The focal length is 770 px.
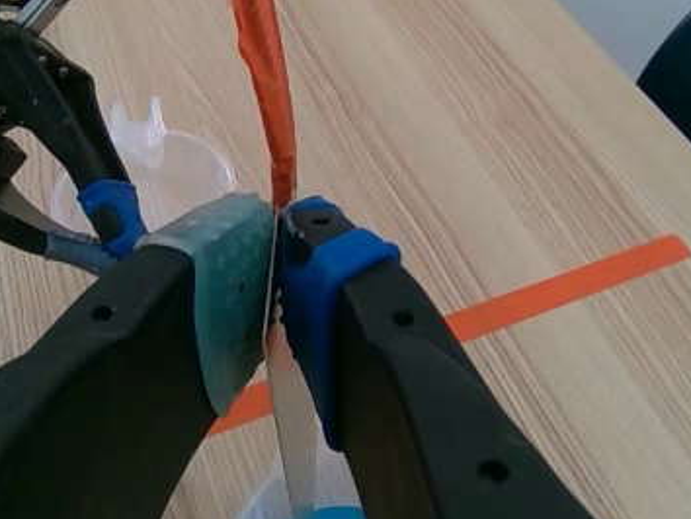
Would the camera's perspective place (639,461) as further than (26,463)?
Yes

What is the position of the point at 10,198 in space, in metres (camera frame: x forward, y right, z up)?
(0.272, -0.120, 0.022)

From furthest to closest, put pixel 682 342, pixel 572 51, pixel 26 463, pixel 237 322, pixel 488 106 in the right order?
1. pixel 572 51
2. pixel 488 106
3. pixel 682 342
4. pixel 237 322
5. pixel 26 463

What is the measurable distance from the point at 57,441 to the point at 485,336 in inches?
15.37

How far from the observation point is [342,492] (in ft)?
1.283

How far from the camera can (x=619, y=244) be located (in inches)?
19.14

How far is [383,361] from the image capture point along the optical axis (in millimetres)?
82

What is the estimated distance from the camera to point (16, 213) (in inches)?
10.17

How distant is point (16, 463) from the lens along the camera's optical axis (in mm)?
67

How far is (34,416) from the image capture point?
0.071 metres

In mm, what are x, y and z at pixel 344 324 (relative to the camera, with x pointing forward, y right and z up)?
(98, 0, -8)

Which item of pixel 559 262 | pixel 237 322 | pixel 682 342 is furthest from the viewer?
pixel 559 262

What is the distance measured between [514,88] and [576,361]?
22.5cm

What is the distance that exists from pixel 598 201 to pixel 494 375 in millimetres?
151

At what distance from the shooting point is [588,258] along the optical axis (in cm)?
48.0

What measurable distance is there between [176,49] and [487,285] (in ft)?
0.997

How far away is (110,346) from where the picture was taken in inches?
3.22

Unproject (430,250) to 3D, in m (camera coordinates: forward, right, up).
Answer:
(0.481, 0.053, 0.006)

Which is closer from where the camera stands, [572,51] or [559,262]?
[559,262]

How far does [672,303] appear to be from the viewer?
461mm

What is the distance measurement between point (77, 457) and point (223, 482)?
336 millimetres

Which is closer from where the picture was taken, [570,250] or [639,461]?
[639,461]

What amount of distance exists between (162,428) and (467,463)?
0.143 feet
